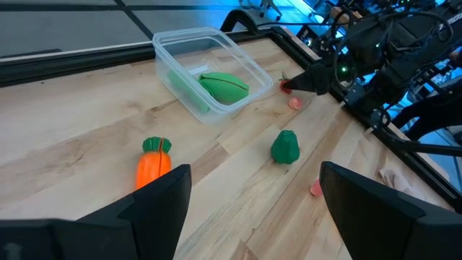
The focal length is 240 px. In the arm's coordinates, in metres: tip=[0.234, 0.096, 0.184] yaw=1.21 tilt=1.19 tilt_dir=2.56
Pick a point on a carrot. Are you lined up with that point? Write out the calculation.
Carrot: at (154, 160)
Spot straight below the gripper: below the picture
Gap right in the picture ≈ -0.030 m
Gap up in the picture ≈ 0.099 m
Picture right, in the arm's axes = (cos(yaw), sin(yaw)) = (cos(1.21), sin(1.21)) = (0.353, 0.936)
Picture up, in the arm's axes = (-sin(yaw), cos(yaw)) = (-0.936, 0.353)
Move = gap right · picture right + gap up · picture up = -0.030 · (0.353, 0.936) + 0.099 · (-0.936, 0.353) = (-0.103, 0.007) m
Goal = tip + move = (0.234, 0.096) + (-0.103, 0.007) = (0.131, 0.103) m
Distance to move = √((-0.103)² + 0.007²) = 0.103 m
Lined up (within 0.02 m)? 0.103 ≥ 0.02, so no
